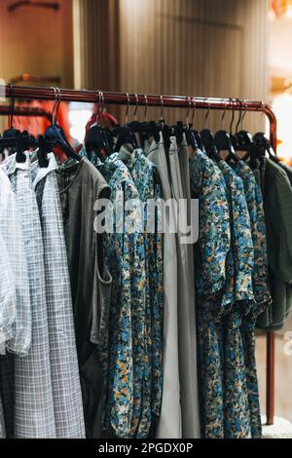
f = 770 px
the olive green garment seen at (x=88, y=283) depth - 2.34 meters
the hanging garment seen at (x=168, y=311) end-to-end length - 0.98 meters
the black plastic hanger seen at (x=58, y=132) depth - 2.39 meters
